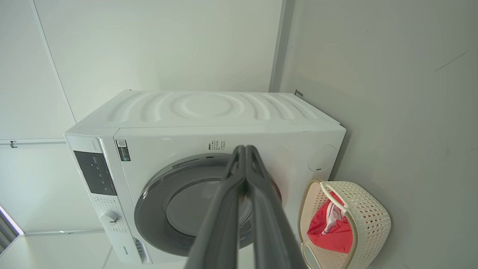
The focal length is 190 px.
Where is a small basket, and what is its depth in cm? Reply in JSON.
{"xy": [367, 216], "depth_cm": 45.5}
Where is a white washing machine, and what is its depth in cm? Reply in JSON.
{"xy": [151, 145], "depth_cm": 50.3}
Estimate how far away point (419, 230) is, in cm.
40.6
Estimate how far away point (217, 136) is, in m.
0.519
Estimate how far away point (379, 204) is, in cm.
50.1
